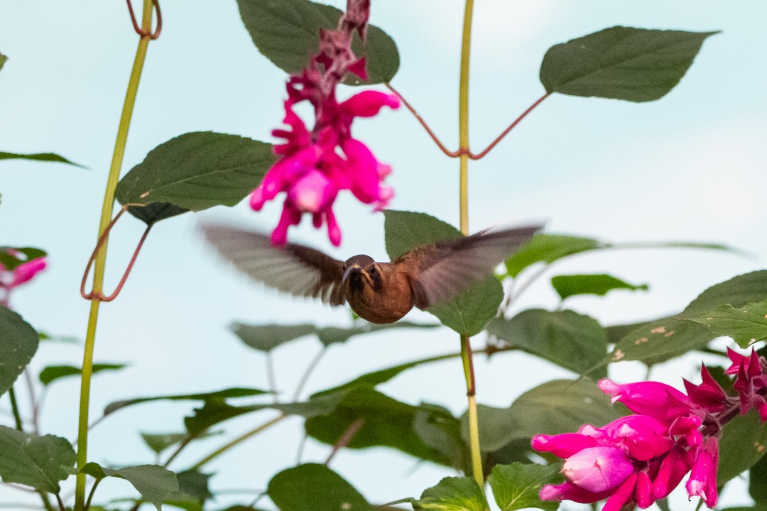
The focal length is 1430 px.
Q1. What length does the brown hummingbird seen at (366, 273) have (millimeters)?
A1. Roughly 130 mm.

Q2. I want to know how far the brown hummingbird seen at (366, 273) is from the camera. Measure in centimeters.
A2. Roughly 57.2 cm.

